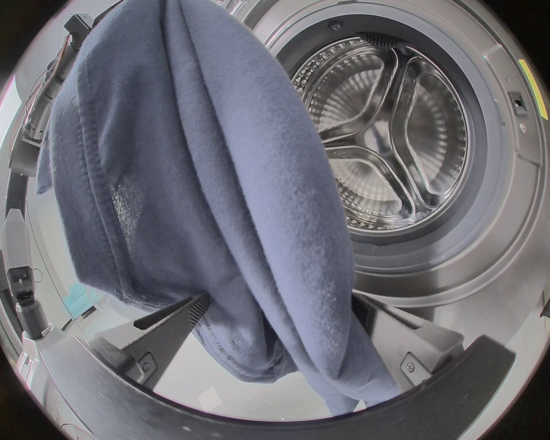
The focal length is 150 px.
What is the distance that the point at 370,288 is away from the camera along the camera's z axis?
0.190 m

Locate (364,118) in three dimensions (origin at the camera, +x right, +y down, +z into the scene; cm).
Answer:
(22.6, -25.7, 29.8)

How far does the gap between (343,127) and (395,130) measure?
142 millimetres

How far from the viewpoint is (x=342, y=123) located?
351mm

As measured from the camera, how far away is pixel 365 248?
20.2 centimetres

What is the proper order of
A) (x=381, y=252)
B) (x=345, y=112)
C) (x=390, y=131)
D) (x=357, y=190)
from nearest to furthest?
(x=381, y=252)
(x=390, y=131)
(x=345, y=112)
(x=357, y=190)

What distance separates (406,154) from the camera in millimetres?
269

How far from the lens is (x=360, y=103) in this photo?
0.289m

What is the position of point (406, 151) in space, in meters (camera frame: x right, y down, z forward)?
(0.315, -0.163, 0.267)

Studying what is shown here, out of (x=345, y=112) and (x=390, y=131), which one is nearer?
(x=390, y=131)

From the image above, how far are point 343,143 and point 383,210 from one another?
0.752 feet

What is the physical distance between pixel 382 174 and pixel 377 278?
304 mm

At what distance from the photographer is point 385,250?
0.580ft

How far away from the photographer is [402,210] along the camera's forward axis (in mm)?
343

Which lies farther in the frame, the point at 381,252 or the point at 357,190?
the point at 357,190

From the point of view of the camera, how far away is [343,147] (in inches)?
15.12

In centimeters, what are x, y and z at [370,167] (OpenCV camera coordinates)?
(26.5, -14.4, 35.8)

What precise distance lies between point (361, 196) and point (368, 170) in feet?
0.282

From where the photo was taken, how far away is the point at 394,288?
0.159 m

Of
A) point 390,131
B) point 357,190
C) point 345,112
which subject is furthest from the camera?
point 357,190

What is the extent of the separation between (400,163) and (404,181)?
50 mm

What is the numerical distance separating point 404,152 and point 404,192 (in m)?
0.106
